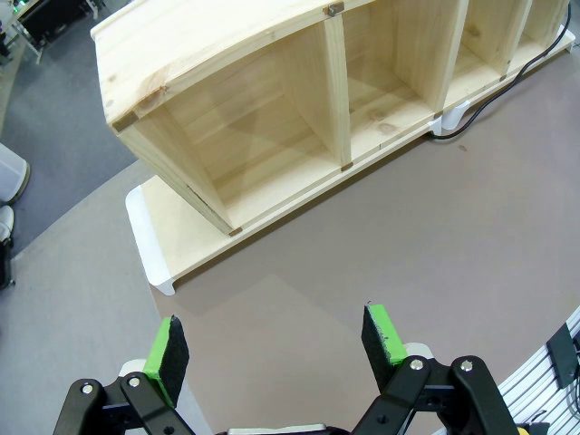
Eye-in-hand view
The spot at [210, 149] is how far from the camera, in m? Its depth is about 0.526 m.
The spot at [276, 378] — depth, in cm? 44.8 cm from the camera.
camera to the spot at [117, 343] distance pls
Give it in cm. 141.0 cm or so.
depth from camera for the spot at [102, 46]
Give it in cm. 26.8 cm, roughly.
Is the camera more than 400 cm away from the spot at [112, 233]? No
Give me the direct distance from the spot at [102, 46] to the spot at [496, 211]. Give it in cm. I get 59.5 cm.
